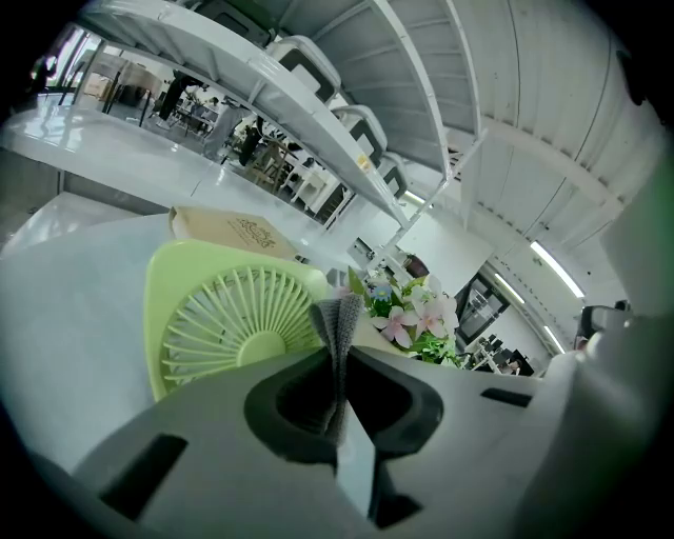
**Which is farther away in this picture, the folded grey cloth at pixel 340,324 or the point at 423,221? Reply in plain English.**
The point at 423,221, it's more distant.

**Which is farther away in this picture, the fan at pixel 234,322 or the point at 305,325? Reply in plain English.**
The point at 305,325, it's more distant.

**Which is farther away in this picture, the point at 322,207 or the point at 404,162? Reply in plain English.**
The point at 322,207, it's more distant.

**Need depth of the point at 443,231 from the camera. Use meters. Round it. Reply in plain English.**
About 4.1 metres.

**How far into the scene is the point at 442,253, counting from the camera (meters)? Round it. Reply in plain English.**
I'd estimate 4.0 metres.

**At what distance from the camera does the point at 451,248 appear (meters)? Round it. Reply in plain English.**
Roughly 3.9 metres.

